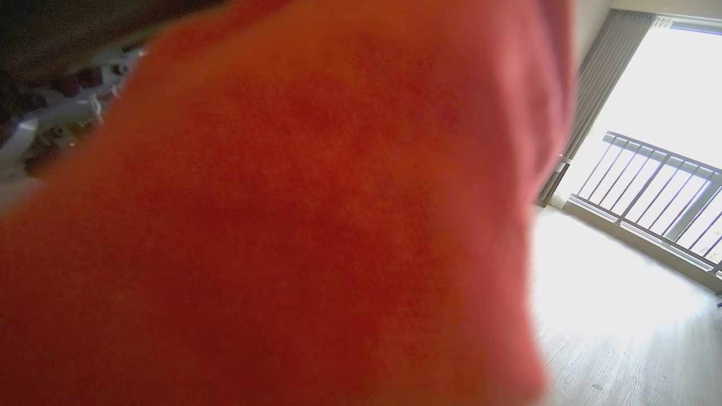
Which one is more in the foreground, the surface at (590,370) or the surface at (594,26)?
the surface at (590,370)

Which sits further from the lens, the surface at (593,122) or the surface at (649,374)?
the surface at (593,122)

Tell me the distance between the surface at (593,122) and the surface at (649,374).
around 2.54 metres

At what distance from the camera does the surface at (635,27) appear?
around 2.45 metres

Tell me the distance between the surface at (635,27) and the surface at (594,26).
around 0.34 metres

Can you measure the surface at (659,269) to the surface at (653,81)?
around 1.78 metres

